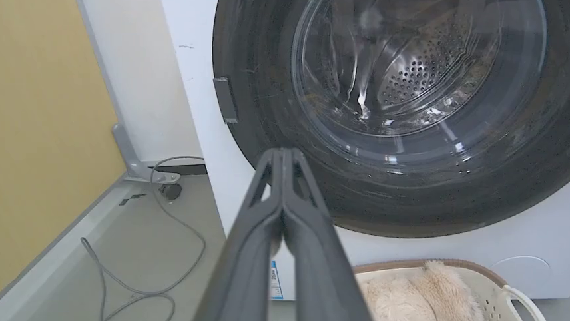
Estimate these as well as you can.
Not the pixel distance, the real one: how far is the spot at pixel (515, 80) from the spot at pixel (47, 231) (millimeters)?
1054 millimetres

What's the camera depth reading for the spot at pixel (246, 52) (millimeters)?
391 millimetres, roughly.

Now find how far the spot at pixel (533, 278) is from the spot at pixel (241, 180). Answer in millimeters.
Just about 526 millimetres.

